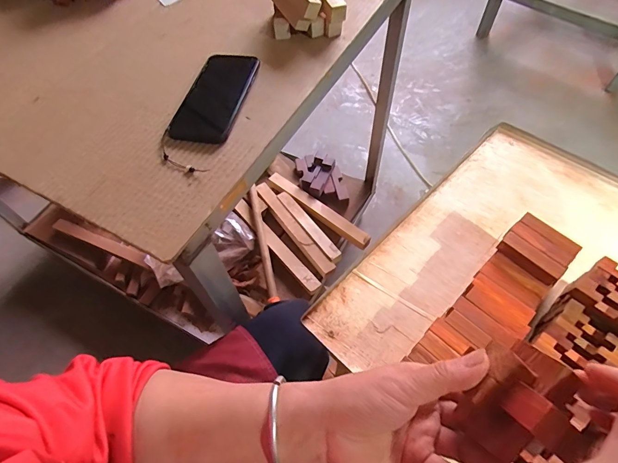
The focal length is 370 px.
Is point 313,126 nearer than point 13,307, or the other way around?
point 13,307

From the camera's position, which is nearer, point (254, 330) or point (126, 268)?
point (254, 330)

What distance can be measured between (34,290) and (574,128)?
79.87 inches

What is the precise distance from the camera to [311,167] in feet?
3.974

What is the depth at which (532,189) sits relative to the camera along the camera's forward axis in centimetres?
65.3

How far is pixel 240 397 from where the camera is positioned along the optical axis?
0.977ft

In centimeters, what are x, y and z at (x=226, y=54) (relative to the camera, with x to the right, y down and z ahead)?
(-11.8, -25.4, 52.3)

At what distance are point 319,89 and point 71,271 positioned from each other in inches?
42.36

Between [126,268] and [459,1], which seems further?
[459,1]

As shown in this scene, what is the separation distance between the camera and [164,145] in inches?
17.28

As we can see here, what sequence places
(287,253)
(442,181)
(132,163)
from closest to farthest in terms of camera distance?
(132,163) < (442,181) < (287,253)

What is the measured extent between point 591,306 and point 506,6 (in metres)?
2.039

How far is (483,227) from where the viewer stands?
625 mm

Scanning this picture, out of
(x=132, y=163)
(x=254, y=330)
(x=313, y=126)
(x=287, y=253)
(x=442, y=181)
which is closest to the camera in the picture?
(x=132, y=163)

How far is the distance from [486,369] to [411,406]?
5.8 cm

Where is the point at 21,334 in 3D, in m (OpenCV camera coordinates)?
(-0.954, 0.343, 1.183)

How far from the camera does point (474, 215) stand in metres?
0.637

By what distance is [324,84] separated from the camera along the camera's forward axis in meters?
0.521

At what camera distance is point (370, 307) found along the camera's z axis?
0.553m

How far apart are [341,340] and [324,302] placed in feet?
0.195

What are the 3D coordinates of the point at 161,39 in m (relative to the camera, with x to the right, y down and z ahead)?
(-0.232, -0.300, 0.566)

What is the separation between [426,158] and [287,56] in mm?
1078

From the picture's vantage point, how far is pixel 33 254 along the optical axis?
51.06 inches
